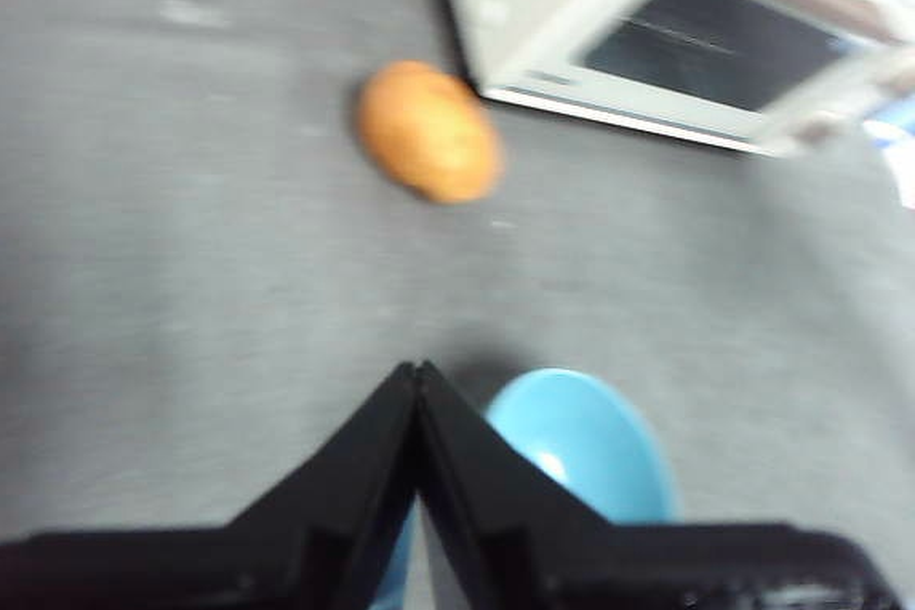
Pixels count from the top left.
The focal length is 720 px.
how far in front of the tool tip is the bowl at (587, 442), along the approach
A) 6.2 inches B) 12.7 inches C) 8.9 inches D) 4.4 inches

C)

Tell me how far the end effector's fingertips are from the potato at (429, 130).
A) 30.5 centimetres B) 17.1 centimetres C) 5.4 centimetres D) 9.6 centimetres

A)

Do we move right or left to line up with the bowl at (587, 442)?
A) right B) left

A)

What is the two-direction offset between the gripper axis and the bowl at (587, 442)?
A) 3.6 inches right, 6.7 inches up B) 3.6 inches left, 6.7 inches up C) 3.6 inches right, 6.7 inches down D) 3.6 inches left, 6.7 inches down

C)

